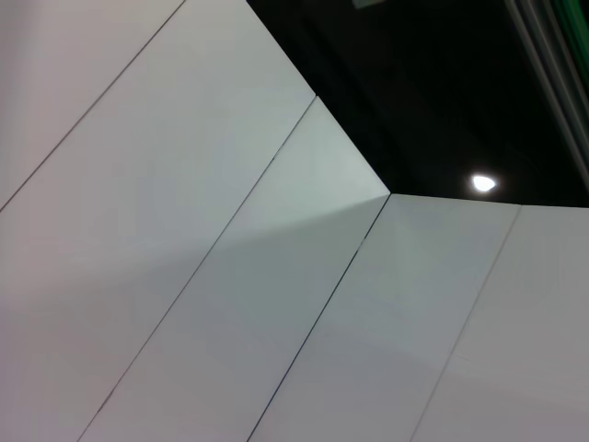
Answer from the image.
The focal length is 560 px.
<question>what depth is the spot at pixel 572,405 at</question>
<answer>101.1 cm</answer>
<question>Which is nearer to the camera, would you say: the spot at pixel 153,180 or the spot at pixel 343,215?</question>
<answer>the spot at pixel 153,180</answer>
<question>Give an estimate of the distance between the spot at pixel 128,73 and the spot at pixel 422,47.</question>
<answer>222.4 cm</answer>
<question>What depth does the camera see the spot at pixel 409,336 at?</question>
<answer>129.9 cm</answer>
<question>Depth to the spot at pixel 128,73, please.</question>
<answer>114.6 cm</answer>
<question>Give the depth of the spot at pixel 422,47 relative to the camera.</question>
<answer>300.6 cm</answer>
